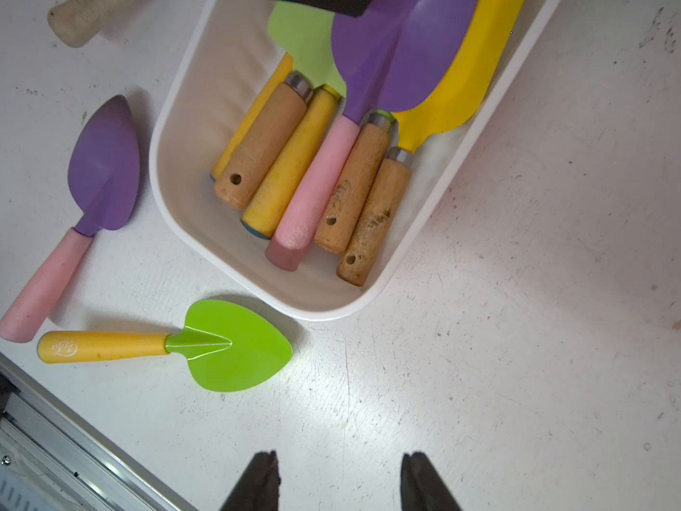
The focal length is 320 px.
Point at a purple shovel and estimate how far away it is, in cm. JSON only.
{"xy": [103, 171], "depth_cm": 27.0}
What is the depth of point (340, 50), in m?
0.196
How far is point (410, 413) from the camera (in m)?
0.246
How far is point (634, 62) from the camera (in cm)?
19.9
